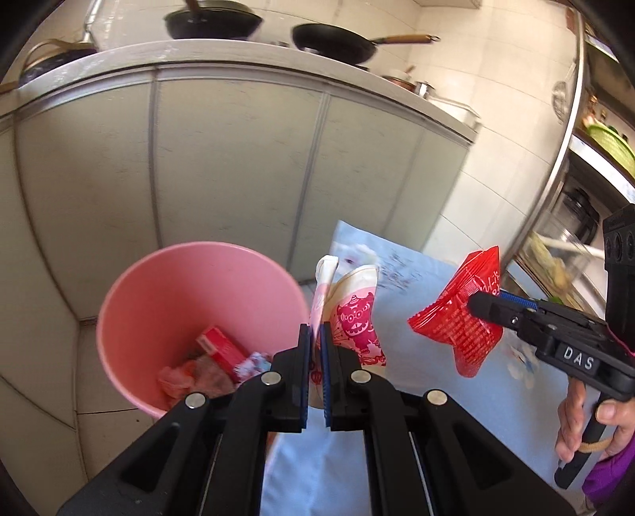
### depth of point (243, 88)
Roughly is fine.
about 40cm

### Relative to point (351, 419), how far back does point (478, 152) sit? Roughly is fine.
about 77cm

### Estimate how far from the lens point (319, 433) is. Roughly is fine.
about 16cm

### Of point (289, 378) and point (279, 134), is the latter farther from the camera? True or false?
true

